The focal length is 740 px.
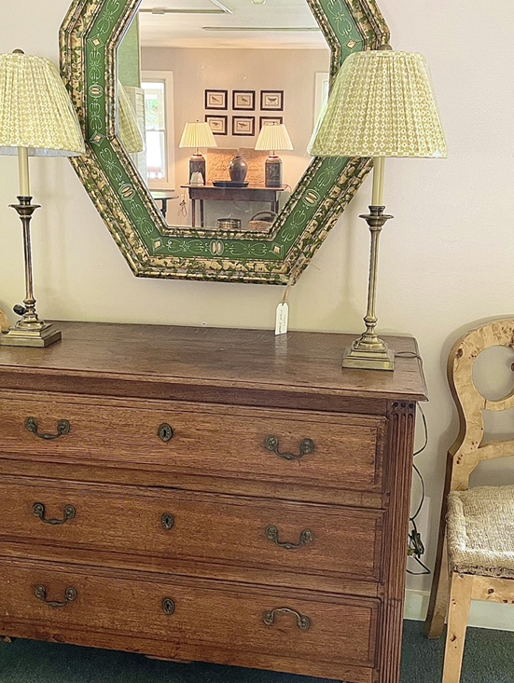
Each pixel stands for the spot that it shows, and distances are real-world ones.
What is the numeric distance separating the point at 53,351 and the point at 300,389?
0.66 metres

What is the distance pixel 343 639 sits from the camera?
1.75 m

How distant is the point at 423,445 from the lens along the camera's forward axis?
2.20 meters

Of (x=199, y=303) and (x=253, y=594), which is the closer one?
(x=253, y=594)

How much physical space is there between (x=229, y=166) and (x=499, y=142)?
72cm

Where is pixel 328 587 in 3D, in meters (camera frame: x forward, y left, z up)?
(1.73, -0.16, -0.57)

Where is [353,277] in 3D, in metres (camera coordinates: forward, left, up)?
(2.11, -0.27, 0.18)

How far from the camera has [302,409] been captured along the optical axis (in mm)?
1663

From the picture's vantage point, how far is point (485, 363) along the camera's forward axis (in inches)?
83.4

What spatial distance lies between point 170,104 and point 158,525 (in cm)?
111

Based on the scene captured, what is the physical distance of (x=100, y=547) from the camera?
181 cm

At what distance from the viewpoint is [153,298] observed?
219 centimetres

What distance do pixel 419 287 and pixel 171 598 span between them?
1.06 metres

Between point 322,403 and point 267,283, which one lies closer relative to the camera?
point 322,403

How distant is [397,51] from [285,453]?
946mm

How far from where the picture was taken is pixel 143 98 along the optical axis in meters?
2.02

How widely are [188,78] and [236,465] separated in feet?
3.39

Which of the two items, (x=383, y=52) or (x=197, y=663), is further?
(x=197, y=663)

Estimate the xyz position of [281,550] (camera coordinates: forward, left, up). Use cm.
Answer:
(173, -5, -48)

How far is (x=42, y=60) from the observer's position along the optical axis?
1.85m

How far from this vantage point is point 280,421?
1.67 metres
